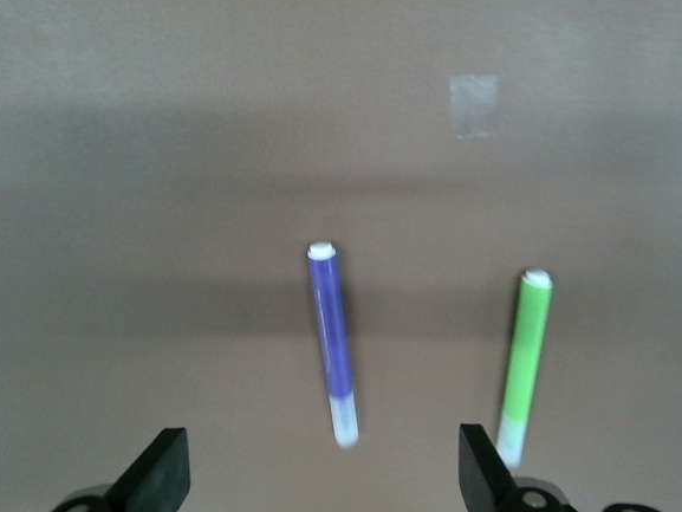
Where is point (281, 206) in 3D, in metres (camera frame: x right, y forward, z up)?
(-0.032, 0.250, 0.027)

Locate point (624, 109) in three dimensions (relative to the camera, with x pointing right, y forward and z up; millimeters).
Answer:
(145, 229, 75)

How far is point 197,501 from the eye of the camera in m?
0.319

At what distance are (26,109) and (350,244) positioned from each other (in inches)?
7.05

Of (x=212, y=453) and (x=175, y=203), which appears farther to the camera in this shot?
(x=212, y=453)

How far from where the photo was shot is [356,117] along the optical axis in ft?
0.768

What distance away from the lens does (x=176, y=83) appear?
0.230 m

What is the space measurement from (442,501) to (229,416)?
160 millimetres

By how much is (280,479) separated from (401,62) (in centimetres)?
27.2

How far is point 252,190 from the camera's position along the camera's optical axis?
0.247 metres

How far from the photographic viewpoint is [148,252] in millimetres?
260

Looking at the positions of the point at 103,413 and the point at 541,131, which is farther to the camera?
the point at 103,413

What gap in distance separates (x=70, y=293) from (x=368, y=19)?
0.223 meters

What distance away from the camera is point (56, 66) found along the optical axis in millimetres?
229

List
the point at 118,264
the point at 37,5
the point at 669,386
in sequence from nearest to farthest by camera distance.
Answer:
1. the point at 37,5
2. the point at 118,264
3. the point at 669,386

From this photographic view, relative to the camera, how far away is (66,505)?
10.5cm

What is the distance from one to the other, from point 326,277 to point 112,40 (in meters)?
0.158

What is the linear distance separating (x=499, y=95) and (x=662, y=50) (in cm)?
8.1

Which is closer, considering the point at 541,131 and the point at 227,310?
the point at 541,131

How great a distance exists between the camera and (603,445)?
29.8 centimetres

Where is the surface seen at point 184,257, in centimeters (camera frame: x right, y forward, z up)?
(-8.8, 26.0, -0.1)

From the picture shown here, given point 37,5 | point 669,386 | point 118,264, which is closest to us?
point 37,5

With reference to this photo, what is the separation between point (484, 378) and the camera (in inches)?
11.16
